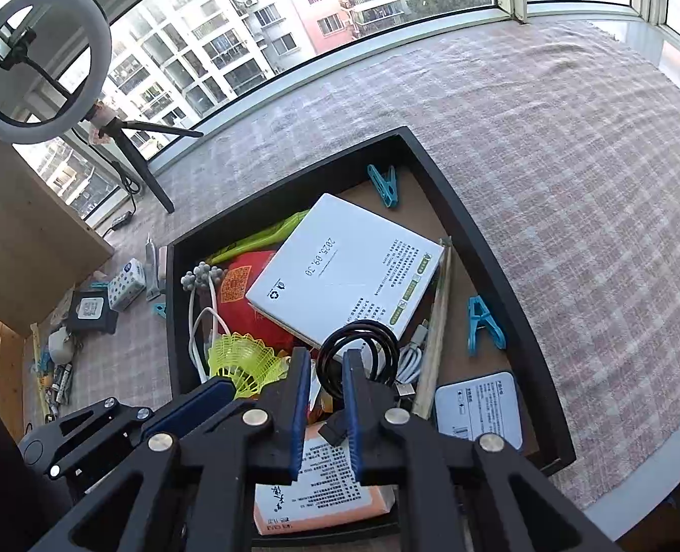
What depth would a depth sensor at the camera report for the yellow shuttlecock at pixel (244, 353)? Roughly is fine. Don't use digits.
Twenty-four centimetres

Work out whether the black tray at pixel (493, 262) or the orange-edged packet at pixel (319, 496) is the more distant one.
The black tray

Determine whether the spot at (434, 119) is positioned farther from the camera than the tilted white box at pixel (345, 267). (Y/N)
Y

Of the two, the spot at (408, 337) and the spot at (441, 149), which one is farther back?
The spot at (441, 149)

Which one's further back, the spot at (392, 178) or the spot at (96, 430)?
The spot at (392, 178)

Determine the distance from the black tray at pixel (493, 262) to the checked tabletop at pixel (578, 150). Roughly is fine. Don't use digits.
Twenty-three centimetres

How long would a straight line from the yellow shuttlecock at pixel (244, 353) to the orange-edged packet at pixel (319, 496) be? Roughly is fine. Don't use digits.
Thirteen centimetres

